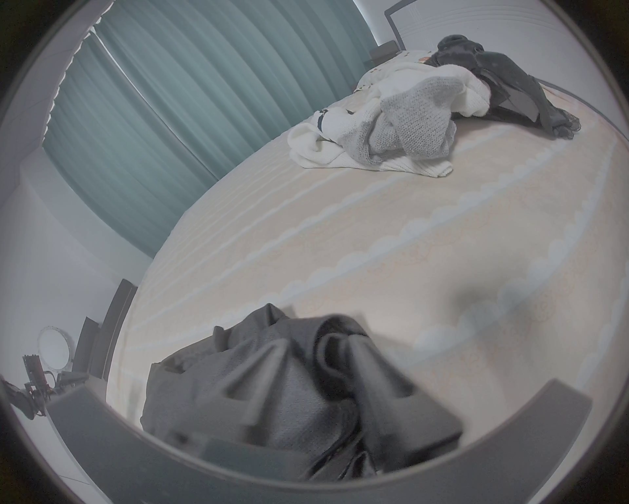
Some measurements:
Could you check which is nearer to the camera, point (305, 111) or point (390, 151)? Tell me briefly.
Checking point (305, 111) against point (390, 151), the one with less depth is point (390, 151).
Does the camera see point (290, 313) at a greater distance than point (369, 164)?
nope
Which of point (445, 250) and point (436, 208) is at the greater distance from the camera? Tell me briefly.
Of point (445, 250) and point (436, 208), the more remote from the camera is point (436, 208).
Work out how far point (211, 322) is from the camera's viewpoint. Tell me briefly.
Measured from the camera, point (211, 322) is 180 millimetres away.
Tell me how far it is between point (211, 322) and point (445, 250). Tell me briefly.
As the crow flies, point (211, 322) to point (445, 250) is 247 millimetres.
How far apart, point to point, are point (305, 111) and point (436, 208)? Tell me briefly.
The direct distance between point (305, 111) and point (436, 208) works out to 1411 millimetres.
